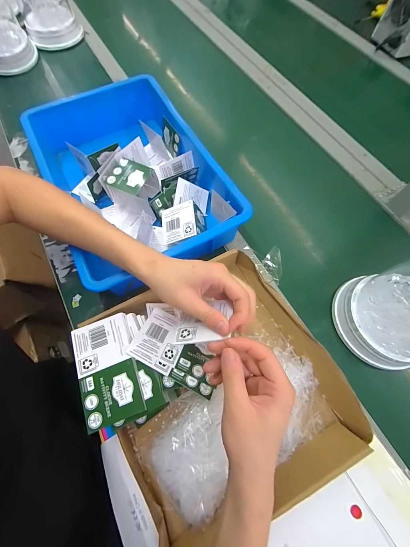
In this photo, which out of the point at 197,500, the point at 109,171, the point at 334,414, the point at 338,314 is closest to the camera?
the point at 197,500

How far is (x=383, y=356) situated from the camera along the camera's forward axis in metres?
0.349

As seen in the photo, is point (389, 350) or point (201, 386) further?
point (389, 350)

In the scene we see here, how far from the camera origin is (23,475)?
271mm

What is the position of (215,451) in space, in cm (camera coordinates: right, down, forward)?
(1.4, 22.7, 29.9)

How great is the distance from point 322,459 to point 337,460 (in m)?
0.018

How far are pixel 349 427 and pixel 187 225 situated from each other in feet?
1.206

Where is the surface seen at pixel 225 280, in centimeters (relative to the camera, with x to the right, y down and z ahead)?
(2.2, 0.7, 25.7)

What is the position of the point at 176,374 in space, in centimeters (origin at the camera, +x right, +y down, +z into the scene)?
(-3.8, 13.1, 30.7)

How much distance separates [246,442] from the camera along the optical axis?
0.212 metres

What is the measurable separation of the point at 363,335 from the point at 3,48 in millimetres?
1042

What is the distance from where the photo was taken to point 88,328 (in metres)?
0.320

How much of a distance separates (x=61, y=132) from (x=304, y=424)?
702 millimetres

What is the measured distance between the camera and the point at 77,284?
16.52 inches

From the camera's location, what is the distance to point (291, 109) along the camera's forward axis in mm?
608

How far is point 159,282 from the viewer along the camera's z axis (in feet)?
0.865

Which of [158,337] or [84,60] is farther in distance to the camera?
[84,60]

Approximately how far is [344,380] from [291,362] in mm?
68

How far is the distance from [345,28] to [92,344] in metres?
1.101

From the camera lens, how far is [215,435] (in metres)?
0.309

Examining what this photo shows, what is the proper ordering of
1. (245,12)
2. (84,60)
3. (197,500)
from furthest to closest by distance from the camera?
(245,12) → (84,60) → (197,500)

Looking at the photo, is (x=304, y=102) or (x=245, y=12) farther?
(x=245, y=12)

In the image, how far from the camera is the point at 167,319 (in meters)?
0.352
